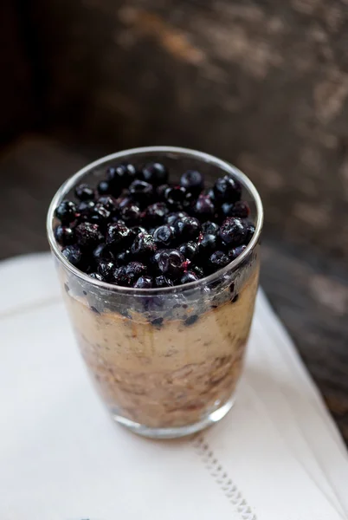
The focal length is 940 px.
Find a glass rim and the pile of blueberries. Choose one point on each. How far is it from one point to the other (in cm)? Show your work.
Glass rim: at (143, 151), depth: about 40.6 cm
Pile of blueberries: at (153, 226), depth: about 36.8 cm
Difference across the image: about 3.4 cm
Depth difference = 40.6 - 36.8 = 3.8 cm
Distance = sqrt(difference across the image^2 + depth difference^2) = sqrt(3.4^2 + 3.8^2) = 5.1 cm
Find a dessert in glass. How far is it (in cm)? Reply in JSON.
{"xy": [158, 282], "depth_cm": 34.4}
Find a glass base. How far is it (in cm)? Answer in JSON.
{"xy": [178, 429], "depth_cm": 39.9}
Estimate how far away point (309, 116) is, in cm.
47.8
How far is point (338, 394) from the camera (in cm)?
43.6
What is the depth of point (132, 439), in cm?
40.0
